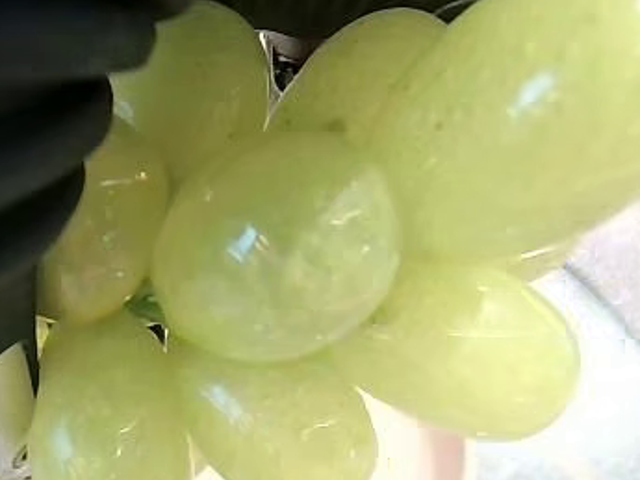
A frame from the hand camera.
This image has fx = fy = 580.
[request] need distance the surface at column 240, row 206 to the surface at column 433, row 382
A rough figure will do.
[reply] 4cm
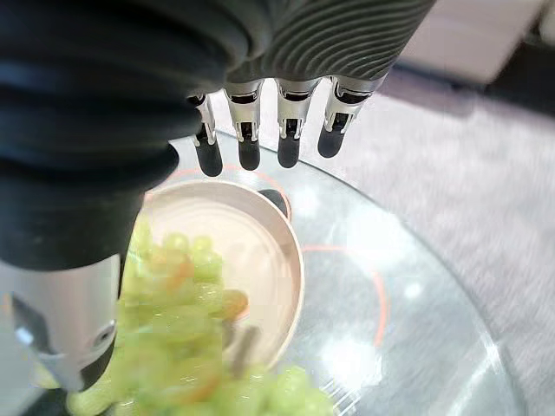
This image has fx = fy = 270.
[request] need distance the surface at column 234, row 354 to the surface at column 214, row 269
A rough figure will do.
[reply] 7cm
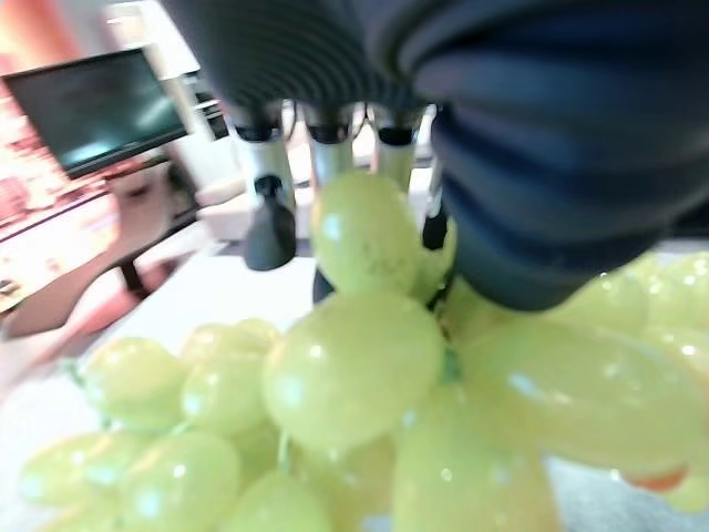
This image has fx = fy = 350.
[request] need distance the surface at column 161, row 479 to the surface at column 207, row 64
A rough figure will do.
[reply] 9cm
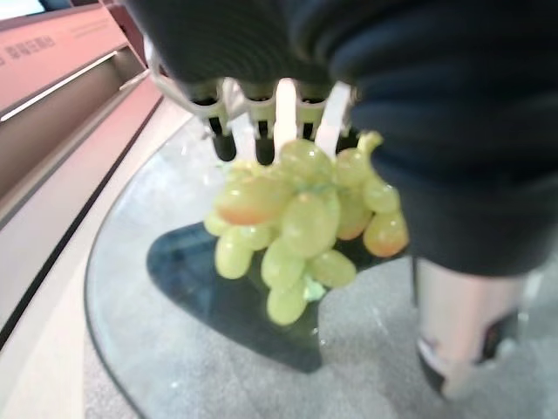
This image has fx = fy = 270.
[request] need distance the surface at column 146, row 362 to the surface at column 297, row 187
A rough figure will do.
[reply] 11cm
